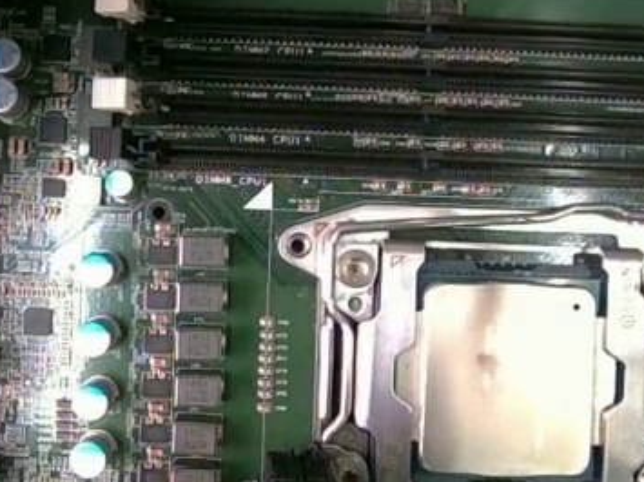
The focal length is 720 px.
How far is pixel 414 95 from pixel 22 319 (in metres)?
0.103

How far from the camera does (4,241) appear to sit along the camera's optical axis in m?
0.158

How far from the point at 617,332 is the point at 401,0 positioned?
0.290ft

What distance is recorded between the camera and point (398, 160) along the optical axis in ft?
0.544

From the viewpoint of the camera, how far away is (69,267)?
0.159 metres

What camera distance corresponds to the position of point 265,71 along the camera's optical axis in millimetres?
163

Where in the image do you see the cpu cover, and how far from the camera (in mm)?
[360,354], 160 mm

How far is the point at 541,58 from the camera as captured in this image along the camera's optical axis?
0.552ft

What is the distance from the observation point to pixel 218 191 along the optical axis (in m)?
0.163

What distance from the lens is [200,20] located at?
16.1 cm

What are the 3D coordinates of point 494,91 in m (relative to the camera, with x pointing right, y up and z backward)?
(0.039, 0.034, -0.167)

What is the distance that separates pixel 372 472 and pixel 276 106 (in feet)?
0.278

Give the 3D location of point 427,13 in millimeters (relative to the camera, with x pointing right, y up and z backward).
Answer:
(24, 52, -166)

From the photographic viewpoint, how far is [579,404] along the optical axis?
6.38 inches

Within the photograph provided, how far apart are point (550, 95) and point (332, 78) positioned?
50 mm
